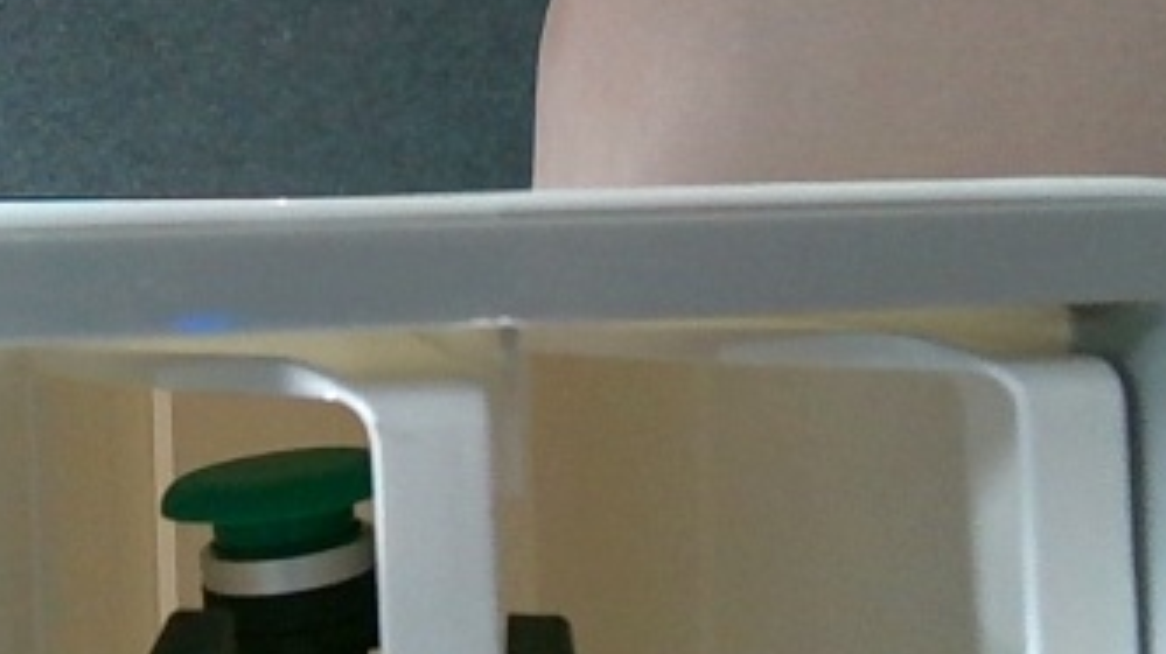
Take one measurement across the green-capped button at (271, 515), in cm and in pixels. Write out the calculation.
Actual size ≈ 1.7 cm
Edge pixels: (263, 457), (277, 558)
Apparent size = √((277 - 263)² + (558 - 457)²) = 102 px
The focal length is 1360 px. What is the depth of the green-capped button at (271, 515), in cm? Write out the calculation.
Depth = focal length · actual size / apparent size = 1360 · 1.7 / 102 = 22.7 cm
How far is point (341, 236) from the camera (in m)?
0.13
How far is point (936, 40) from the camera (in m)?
0.23
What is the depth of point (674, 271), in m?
0.13
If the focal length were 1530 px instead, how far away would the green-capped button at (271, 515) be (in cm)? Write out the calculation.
Depth = focal length · actual size / apparent size = 1530 · 1.7 / 102 = 25.5 cm
